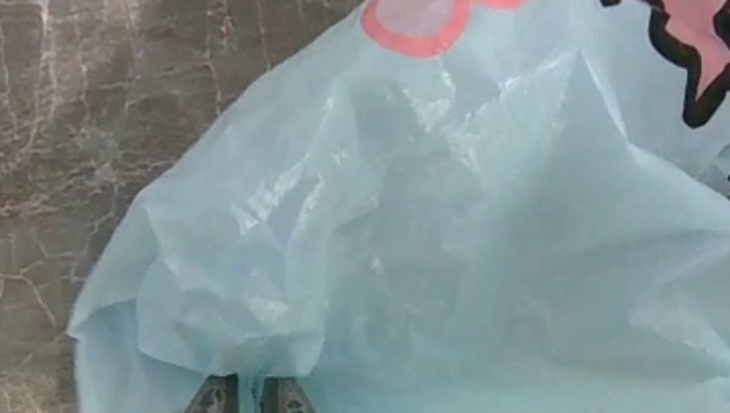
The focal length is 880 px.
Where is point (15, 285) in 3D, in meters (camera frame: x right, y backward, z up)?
(-0.058, -0.139, -0.013)

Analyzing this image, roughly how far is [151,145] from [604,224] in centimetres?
7.7

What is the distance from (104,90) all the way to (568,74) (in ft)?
0.252

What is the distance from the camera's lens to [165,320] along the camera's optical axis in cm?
13.6

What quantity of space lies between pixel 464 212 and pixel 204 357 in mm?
50

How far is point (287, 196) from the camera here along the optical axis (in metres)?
0.142

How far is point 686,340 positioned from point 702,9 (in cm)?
5.8

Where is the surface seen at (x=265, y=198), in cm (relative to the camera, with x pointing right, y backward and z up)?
(-1.6, -14.0, 0.1)

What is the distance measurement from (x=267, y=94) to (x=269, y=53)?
1.0 centimetres

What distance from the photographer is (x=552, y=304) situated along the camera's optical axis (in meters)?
0.157

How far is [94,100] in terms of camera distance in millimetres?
137

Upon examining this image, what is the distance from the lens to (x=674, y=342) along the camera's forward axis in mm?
154

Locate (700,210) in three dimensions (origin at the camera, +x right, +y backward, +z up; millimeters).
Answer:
(55, -153, -1)

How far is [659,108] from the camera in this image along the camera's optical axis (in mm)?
164

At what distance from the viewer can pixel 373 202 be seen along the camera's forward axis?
14.7cm

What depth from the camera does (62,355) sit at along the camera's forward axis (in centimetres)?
14.6

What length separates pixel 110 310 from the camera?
139mm
